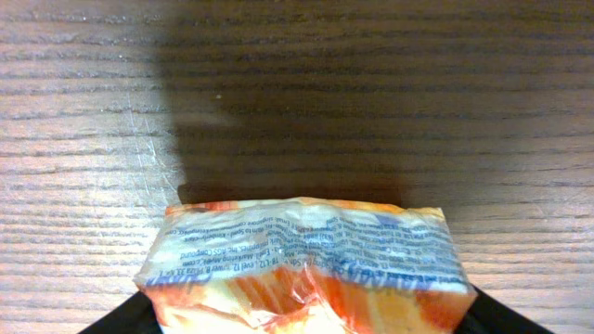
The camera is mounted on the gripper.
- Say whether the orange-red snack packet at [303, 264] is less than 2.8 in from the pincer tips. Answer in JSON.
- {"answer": true}
